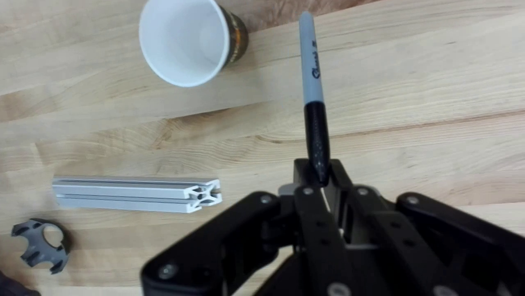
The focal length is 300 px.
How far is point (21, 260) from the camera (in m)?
0.613
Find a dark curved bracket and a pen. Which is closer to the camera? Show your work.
Dark curved bracket: pixel (43, 246), depth ≈ 55.2 cm
Pen: pixel (311, 70), depth ≈ 18.4 cm
Comparison: 18.4 < 55.2
Closer: pen
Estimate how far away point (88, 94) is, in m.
0.449
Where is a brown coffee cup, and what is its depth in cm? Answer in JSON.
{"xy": [238, 35], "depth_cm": 30.7}
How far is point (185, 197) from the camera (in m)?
0.415
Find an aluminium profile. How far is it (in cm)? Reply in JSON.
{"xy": [135, 194], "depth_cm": 44.2}
